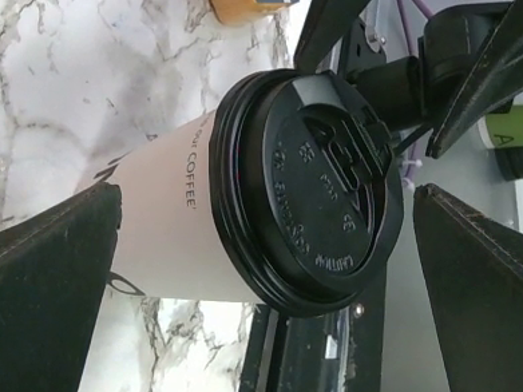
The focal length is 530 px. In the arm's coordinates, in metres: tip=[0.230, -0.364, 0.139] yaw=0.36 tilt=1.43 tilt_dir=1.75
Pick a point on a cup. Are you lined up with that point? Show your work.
Cup: at (266, 200)
Spot straight below the gripper: (227, 208)
Gap right in the image ≈ 0.006 m
Gap up in the image ≈ 0.003 m
Image right, in the arm's axes = (cos(yaw), sin(yaw)) = (cos(0.36), sin(0.36)) = (0.936, 0.352)
Image up, in the arm's axes = (-sin(yaw), cos(yaw)) = (-0.352, 0.936)
Move = gap right × image right + gap up × image up = 0.006 × (0.936, 0.352) + 0.003 × (-0.352, 0.936) = (0.005, 0.005) m
Goal = tip + move = (0.230, -0.364) + (0.005, 0.005) = (0.235, -0.359) m
Length of the move = √(0.005² + 0.005²) = 0.007 m
Lined up (within 0.02 m)? 0.007 < 0.02, so yes
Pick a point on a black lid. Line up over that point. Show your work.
Black lid: at (305, 182)
Spot straight below the gripper: (227, 208)
Gap right in the image ≈ 0.024 m
Gap up in the image ≈ 0.012 m
Image right, in the arm's axes = (cos(yaw), sin(yaw)) = (cos(0.36), sin(0.36)) = (0.936, 0.352)
Image up, in the arm's axes = (-sin(yaw), cos(yaw)) = (-0.352, 0.936)
Move = gap right × image right + gap up × image up = 0.024 × (0.936, 0.352) + 0.012 × (-0.352, 0.936) = (0.018, 0.020) m
Goal = tip + move = (0.230, -0.364) + (0.018, 0.020) = (0.248, -0.344) m
Length of the move = √(0.018² + 0.020²) = 0.027 m
Lined up before the move (within 0.02 m)? 0.027 ≥ 0.02, so no
